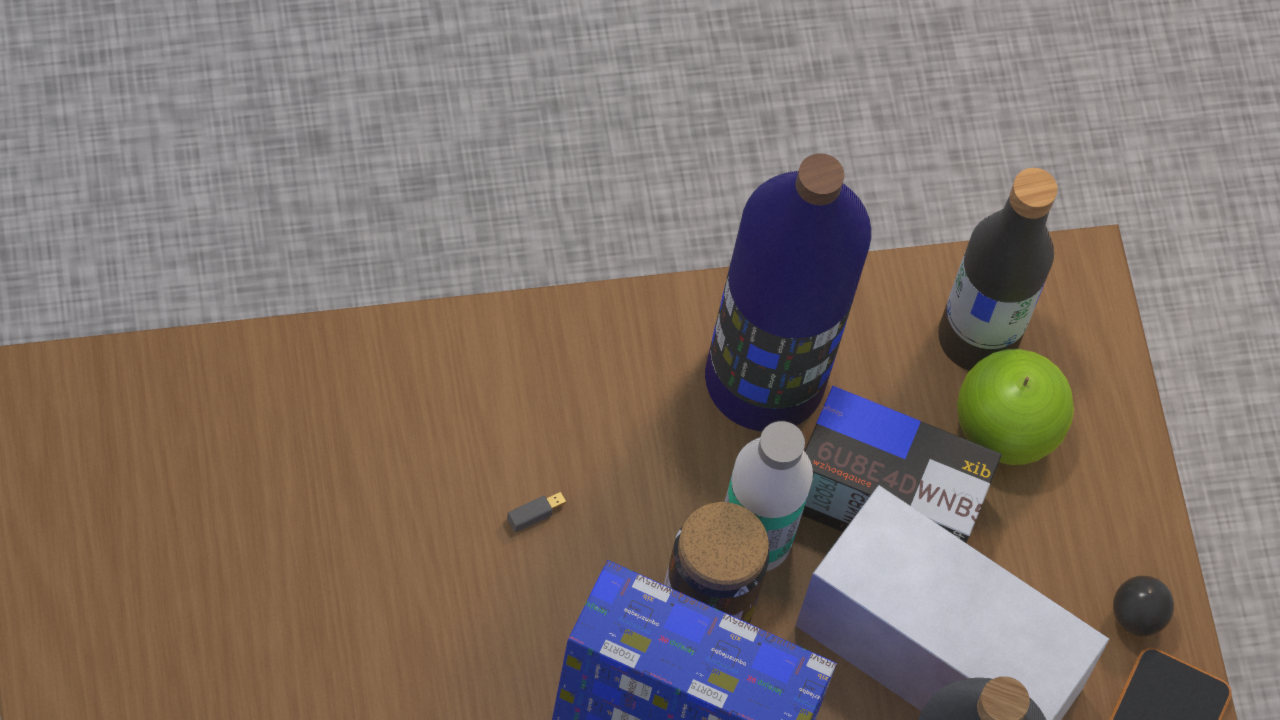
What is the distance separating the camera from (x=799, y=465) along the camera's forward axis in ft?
8.701

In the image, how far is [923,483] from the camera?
2.727 metres

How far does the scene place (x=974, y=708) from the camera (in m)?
2.430

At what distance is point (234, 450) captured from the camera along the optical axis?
9.103 ft

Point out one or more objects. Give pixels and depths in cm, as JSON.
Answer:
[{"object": "box", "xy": [894, 462], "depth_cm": 273.2}]

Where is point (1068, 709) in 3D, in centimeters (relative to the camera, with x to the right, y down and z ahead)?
(29.9, 24.4, 274.6)

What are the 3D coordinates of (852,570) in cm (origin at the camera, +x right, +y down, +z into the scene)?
(14.4, 14.3, 267.0)

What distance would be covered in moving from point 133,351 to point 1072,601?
690 mm

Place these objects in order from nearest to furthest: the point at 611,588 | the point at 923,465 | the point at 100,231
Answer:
the point at 611,588 < the point at 923,465 < the point at 100,231

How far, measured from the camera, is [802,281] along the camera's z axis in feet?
8.547

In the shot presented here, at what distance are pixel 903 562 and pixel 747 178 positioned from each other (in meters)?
0.976

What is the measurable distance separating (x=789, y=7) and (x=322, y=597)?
113.0 cm

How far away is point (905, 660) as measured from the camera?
2685 millimetres

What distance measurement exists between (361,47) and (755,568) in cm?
112.4

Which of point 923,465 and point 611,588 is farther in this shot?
point 923,465

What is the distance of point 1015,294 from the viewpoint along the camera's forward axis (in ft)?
8.982

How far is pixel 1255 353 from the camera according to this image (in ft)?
11.710

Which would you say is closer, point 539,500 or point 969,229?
point 539,500
